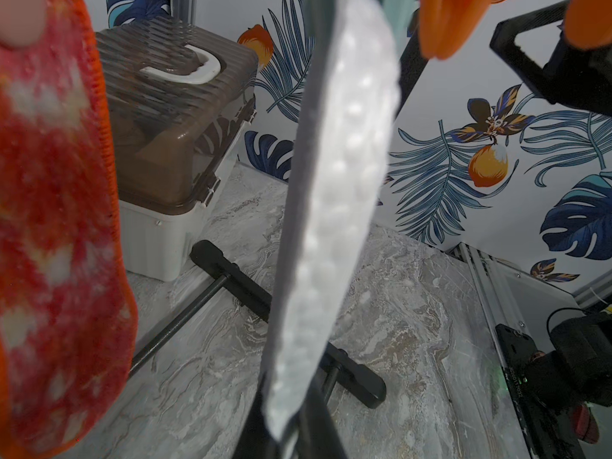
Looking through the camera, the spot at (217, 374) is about 326 millimetres away.
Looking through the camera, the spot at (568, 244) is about 659 millimetres away.
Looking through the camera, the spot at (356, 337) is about 429 millimetres away.
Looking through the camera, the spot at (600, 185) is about 574 millimetres away.
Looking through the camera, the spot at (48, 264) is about 140 millimetres away.
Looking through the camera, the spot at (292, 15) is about 508 millimetres away.
